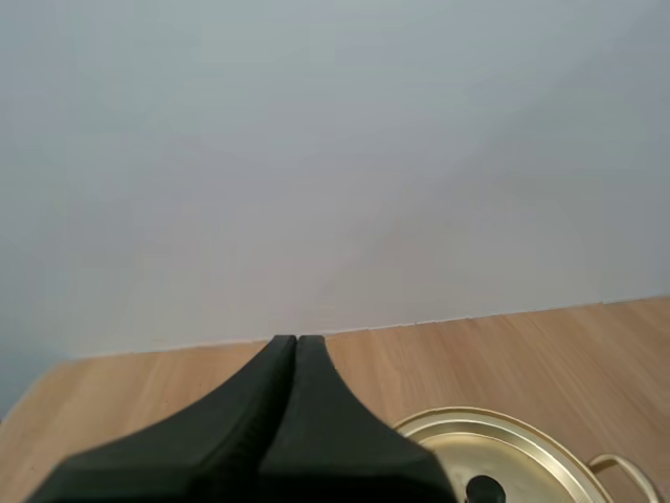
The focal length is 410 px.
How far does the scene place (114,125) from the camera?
391mm

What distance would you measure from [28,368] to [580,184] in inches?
28.51

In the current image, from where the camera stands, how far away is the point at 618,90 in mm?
423

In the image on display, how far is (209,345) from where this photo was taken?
20.97 inches

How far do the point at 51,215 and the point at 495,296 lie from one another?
1.737 feet

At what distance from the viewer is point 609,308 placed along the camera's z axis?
0.54 meters

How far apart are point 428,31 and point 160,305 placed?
1.393 feet

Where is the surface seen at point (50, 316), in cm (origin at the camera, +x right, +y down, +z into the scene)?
(-35.5, 8.1, 49.0)

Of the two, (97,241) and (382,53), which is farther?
(97,241)

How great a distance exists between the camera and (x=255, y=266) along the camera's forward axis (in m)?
0.48

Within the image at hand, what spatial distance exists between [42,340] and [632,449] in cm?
65.7

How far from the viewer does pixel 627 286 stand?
21.38 inches

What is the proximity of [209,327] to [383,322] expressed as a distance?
0.736 ft

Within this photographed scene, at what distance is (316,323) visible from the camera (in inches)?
20.85

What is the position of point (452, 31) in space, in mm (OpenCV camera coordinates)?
(105, -208, 384)

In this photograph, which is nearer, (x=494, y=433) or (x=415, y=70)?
(x=494, y=433)

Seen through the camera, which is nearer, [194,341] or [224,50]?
[224,50]

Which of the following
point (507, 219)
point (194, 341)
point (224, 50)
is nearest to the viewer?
point (224, 50)

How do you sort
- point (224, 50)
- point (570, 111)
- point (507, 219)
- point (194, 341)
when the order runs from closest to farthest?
point (224, 50)
point (570, 111)
point (507, 219)
point (194, 341)

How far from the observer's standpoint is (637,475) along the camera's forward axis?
254mm

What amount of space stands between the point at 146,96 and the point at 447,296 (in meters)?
0.41

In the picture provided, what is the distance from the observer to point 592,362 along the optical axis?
18.07 inches

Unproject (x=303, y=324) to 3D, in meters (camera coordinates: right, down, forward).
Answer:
(-0.051, 0.096, 0.529)
